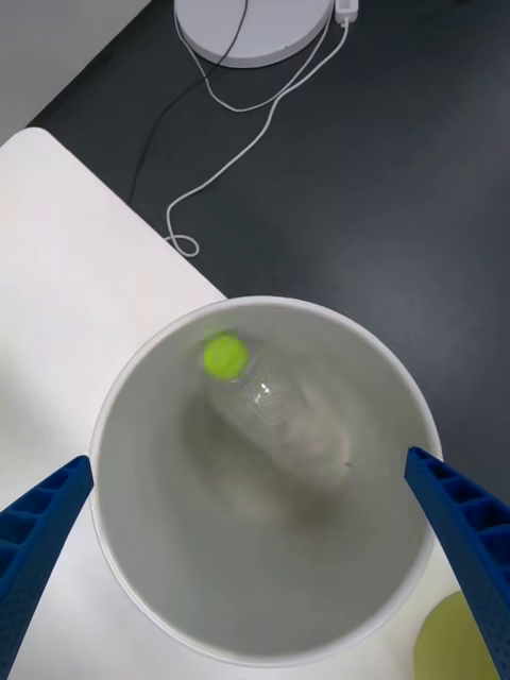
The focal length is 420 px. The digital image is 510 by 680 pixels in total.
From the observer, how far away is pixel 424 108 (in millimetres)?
1325

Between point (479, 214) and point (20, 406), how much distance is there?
1.269 metres

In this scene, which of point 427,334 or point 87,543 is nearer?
point 87,543

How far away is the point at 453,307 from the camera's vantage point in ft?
3.812

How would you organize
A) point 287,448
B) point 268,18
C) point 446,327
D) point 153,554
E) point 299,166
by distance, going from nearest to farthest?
point 153,554 → point 287,448 → point 446,327 → point 299,166 → point 268,18

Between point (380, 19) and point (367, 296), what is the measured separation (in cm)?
102.4

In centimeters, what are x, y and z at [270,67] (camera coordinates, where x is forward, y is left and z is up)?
(145.0, -6.9, 96.8)

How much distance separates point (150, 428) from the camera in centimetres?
32.5

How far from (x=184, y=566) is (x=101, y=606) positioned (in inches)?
9.88

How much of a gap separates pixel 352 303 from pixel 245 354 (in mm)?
926

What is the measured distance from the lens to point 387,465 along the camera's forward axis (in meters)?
0.299

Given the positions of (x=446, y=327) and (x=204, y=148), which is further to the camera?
(x=204, y=148)

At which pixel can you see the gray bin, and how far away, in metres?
(139, 595), 0.238 metres

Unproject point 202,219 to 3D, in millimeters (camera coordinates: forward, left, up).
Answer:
(1342, 155, 398)

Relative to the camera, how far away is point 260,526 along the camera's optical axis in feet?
1.248

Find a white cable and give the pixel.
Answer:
[231,164]

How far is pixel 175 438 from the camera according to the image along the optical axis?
37.2 cm

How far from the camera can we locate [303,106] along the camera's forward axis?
4.566 feet

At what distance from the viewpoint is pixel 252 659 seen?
0.221 metres

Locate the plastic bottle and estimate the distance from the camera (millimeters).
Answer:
[278,420], 454 millimeters
